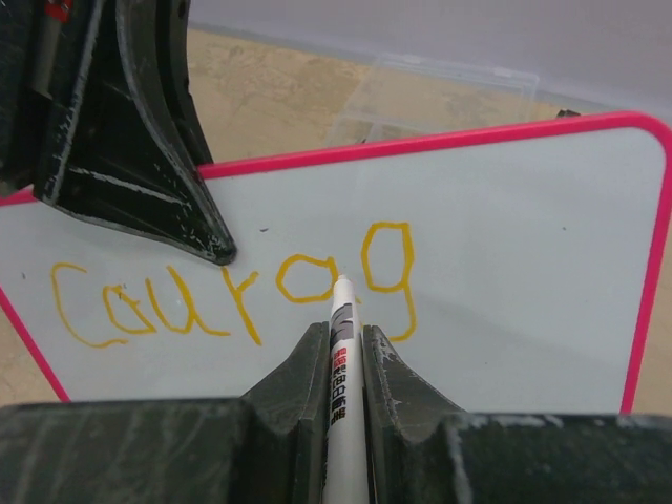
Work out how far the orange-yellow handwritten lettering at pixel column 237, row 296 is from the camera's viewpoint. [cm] 25.0 centimeters
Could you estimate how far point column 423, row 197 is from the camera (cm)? 21.1 centimeters
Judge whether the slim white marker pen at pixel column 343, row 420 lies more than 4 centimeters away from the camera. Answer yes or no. Yes
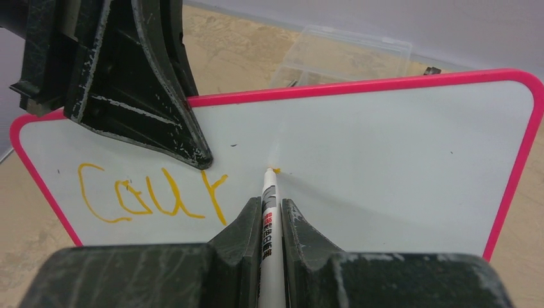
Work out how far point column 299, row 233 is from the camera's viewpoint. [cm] 9.5 centimeters
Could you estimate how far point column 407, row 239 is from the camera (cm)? 21.4 centimeters
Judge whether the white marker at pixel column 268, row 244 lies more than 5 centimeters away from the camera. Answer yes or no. Yes
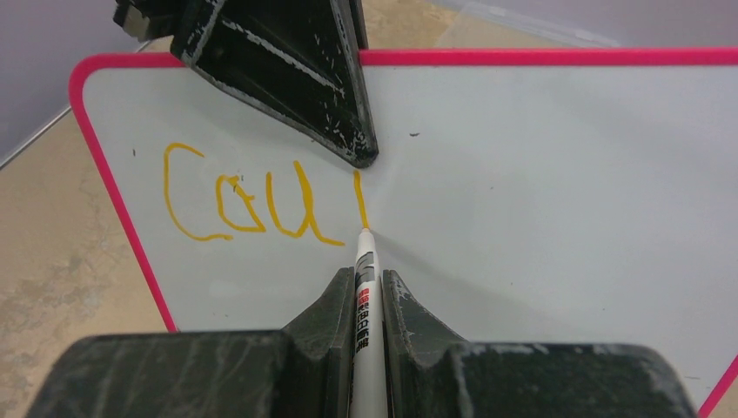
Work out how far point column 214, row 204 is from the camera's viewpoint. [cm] 19.8 centimeters
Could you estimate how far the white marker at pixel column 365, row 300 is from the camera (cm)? 12.1 centimeters
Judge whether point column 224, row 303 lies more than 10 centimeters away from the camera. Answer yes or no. Yes
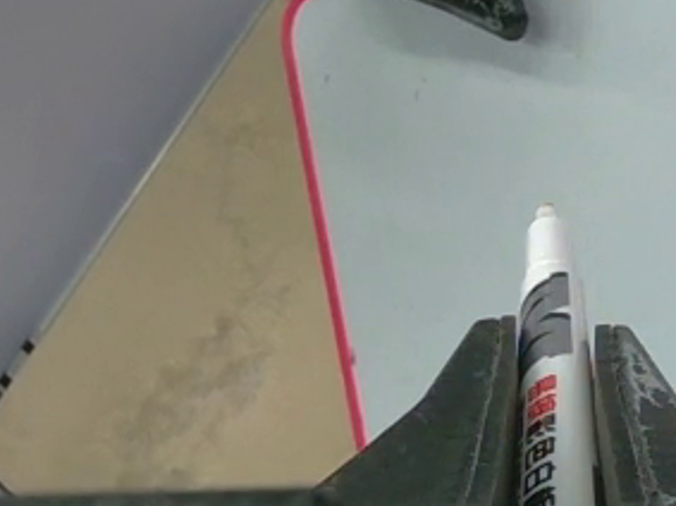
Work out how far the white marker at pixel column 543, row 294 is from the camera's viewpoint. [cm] 14.8 centimeters
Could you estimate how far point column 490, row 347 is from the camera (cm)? 12.8 centimeters
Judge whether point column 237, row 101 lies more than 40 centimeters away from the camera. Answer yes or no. Yes
